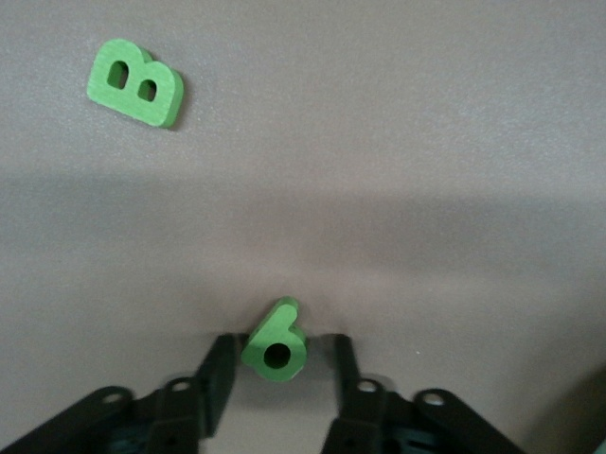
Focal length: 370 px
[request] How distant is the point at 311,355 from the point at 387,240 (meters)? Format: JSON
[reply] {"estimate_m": 0.059}
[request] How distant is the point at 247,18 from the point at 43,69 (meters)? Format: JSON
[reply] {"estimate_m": 0.081}
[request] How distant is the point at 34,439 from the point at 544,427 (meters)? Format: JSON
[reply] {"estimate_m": 0.190}
